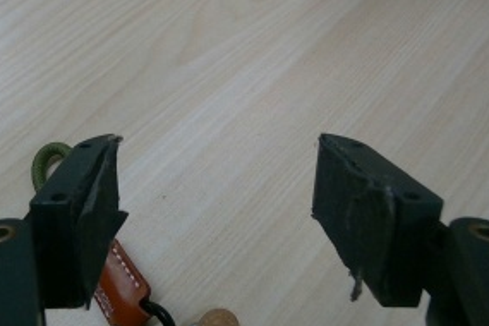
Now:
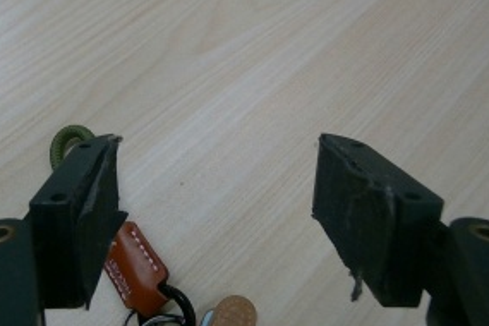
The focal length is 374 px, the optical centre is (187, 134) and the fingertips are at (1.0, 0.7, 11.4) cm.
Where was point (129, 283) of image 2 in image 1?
[112, 301]
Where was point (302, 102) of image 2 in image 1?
[283, 110]
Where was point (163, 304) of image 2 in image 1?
[146, 320]
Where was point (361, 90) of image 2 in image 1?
[341, 95]
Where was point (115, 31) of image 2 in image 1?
[95, 45]
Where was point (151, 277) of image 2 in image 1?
[133, 294]
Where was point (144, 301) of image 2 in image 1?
[127, 318]
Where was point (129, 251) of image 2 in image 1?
[111, 268]
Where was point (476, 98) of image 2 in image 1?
[455, 99]
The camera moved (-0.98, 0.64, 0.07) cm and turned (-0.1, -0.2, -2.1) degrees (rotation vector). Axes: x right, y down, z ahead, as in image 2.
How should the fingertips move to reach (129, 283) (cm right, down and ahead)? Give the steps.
In image 1: (112, 301)
Lens distortion: small
Without the rotation = (112, 301) rotated by (0.1, 0.2, 2.1) degrees = (107, 297)
Parallax in x = 107 - 129 = -22 px
Pixels from centre = 107 - 187 = -80 px
Depth = (focal length * move right - pixels from centre * move ahead) / parallax = (374 * (-0.98) - (-80) * 0.07) / (-22) = (-366.52 - (-5.6)) / (-22) = -360.92 / (-22) = 16.4 cm
Right of the camera = (x - centre x) * depth / focal length = (129 - 187) * 16.4 / 374 = -2.5 cm
Down from the camera = (y - centre y) * depth / focal length = (283 - 134) * 16.4 / 374 = 6.5 cm
From the fingertips = (right, down, depth) - fingertips = (-2.5, 6.5, 16.4) - (1.0, 0.7, 11.4) = (-3.5, 5.8, 5.0) cm
Between the fingers? no
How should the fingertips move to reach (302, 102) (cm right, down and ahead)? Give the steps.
In image 1: (283, 110)
Lens distortion: small
Without the rotation = (283, 110) rotated by (0.1, 0.2, 2.1) degrees = (285, 113)
Parallax in x = 285 - 302 = -17 px
Pixels from centre = 285 - 187 = 98 px
Depth = (focal length * move right - pixels from centre * move ahead) / parallax = (374 * (-0.98) - 98 * 0.07) / (-17) = (-366.52 - 6.86) / (-17) = -373.38 / (-17) = 22.0 cm
Right of the camera = (x - centre x) * depth / focal length = (302 - 187) * 22.0 / 374 = 6.8 cm
Down from the camera = (y - centre y) * depth / focal length = (102 - 134) * 22.0 / 374 = -1.9 cm
From the fingertips = (right, down, depth) - fingertips = (6.8, -1.9, 22.0) - (1.0, 0.7, 11.4) = (5.8, -2.6, 10.6) cm
Between the fingers? no
